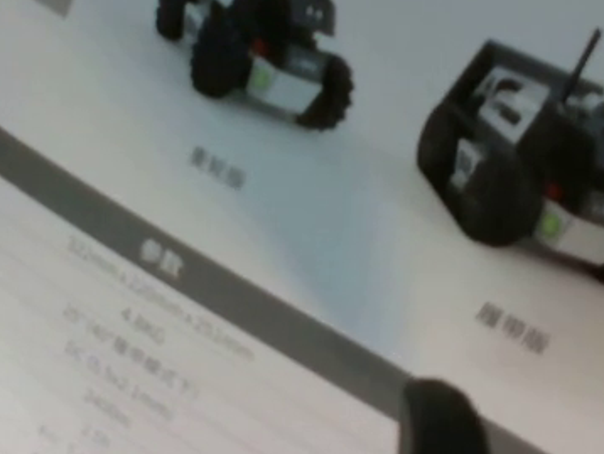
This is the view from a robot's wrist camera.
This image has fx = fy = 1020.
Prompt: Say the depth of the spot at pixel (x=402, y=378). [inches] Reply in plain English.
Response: The depth is 6 in.

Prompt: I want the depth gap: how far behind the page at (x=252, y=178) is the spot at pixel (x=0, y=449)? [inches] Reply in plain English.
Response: Depth difference is 1 in.

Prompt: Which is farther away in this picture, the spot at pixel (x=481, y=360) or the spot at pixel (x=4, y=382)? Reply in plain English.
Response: The spot at pixel (x=4, y=382) lies farther out.

